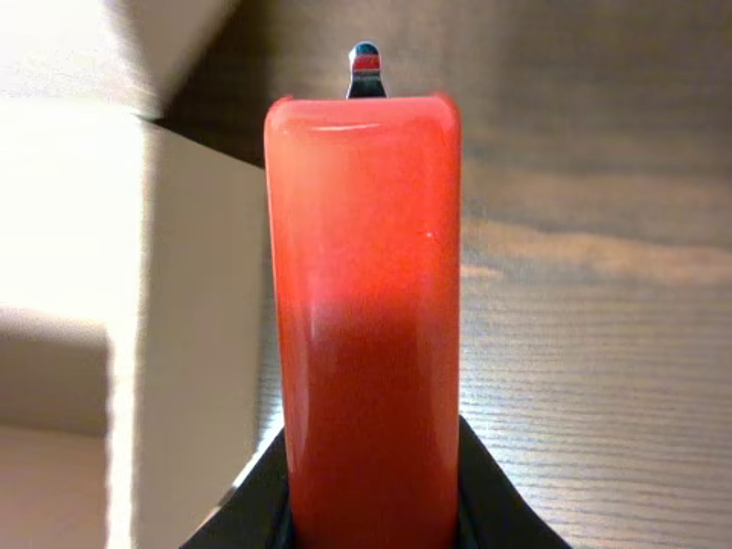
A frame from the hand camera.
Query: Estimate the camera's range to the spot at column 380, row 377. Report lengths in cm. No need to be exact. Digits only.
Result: 6
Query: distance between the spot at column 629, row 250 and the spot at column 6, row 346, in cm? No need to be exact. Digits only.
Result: 29
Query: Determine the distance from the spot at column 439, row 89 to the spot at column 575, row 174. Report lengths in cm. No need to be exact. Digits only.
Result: 7
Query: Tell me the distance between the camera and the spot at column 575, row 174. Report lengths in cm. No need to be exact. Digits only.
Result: 21
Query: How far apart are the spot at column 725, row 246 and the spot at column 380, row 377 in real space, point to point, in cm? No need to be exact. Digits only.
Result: 21
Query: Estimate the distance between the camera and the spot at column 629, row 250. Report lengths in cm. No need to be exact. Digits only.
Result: 21
